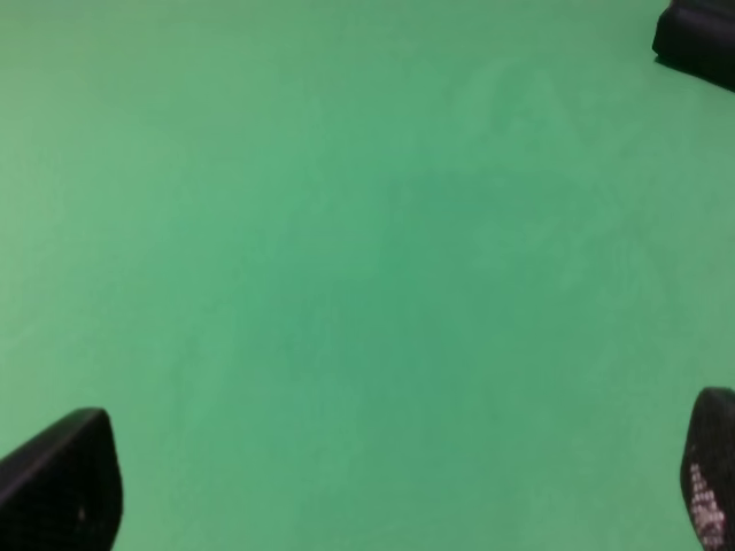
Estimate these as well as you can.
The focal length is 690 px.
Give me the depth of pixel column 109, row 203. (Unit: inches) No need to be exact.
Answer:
Close to 17 in.
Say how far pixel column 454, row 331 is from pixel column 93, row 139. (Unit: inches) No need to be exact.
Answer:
Around 10 in, point to point.
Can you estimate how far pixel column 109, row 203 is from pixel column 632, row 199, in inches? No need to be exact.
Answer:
13 in or so.
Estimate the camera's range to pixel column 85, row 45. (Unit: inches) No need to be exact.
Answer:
20 in, roughly.
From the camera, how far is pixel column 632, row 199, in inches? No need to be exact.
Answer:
I'd say 17 in.
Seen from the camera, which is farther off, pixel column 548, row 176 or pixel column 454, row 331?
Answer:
Pixel column 548, row 176 is deeper.
